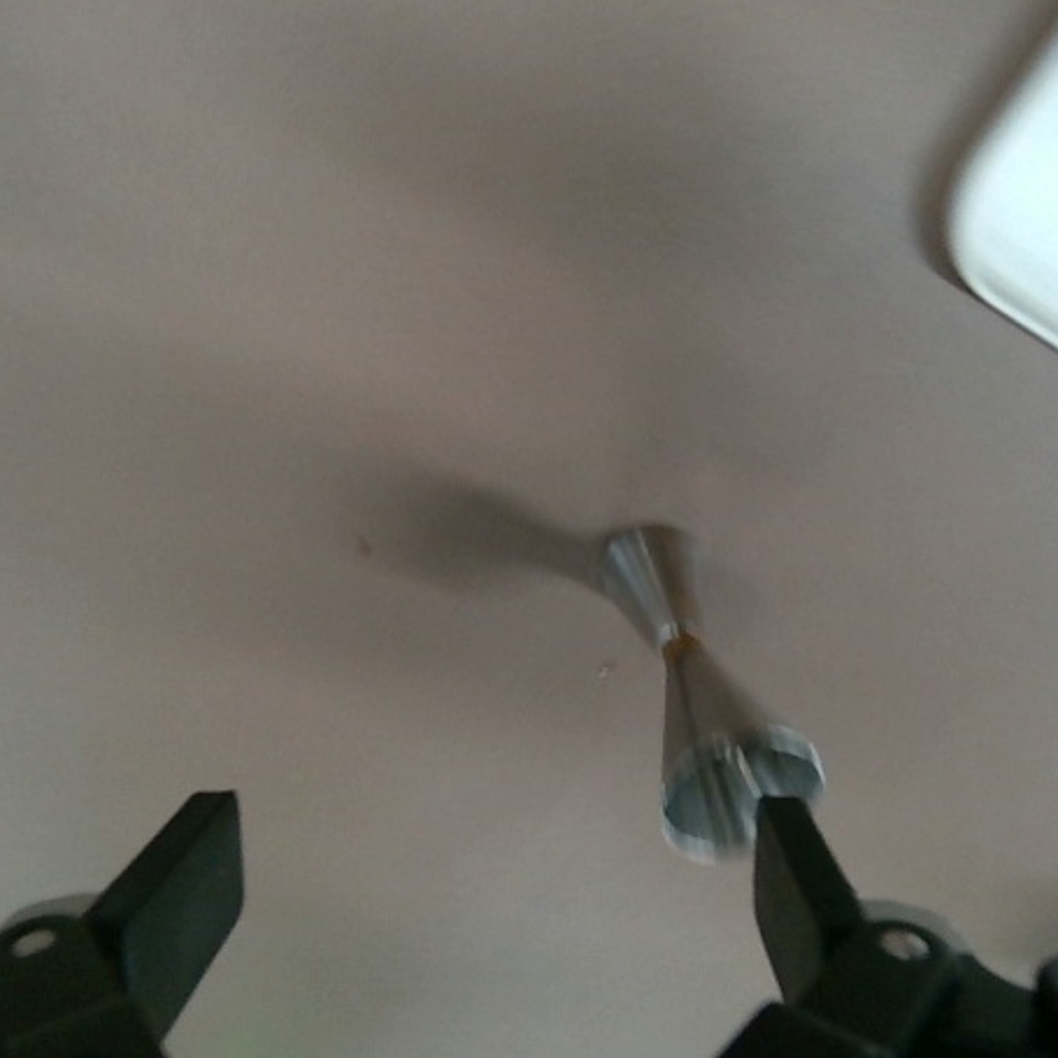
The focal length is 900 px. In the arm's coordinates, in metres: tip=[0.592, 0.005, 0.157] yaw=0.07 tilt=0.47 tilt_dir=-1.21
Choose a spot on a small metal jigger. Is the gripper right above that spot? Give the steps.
Small metal jigger: pixel (728, 756)
Going straight down, the gripper lands at: (448, 444)
Gap right in the picture ≈ 0.072 m
Gap up in the picture ≈ -0.060 m
Picture right, in the arm's axes = (cos(yaw), sin(yaw)) = (cos(0.07), sin(0.07)) = (0.998, 0.070)
Picture up, in the arm's axes = (-sin(yaw), cos(yaw)) = (-0.070, 0.998)
Move = gap right × picture right + gap up × picture up = 0.072 × (0.998, 0.070) + (-0.060) × (-0.070, 0.998) = (0.076, -0.055) m
New position = tip + move = (0.592, 0.005) + (0.076, -0.055) = (0.668, -0.050) m
Distance to move = √(0.076² + (-0.055)²) = 0.094 m
Lined up (within 0.02 m)? 0.094 ≥ 0.02, so no
